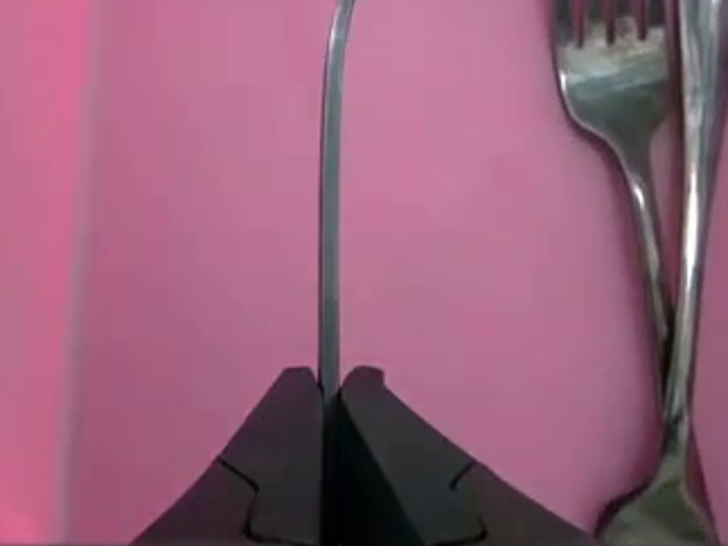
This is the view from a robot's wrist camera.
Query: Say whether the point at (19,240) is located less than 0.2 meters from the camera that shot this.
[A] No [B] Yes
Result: B
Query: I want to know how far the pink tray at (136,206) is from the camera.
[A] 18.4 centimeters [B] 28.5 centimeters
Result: A
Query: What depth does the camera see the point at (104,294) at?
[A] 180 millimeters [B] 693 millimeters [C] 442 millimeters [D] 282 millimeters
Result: A
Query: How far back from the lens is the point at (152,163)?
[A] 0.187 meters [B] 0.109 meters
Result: A
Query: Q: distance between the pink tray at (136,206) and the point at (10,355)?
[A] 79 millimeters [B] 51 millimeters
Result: B
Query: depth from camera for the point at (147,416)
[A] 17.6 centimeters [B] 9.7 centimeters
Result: A
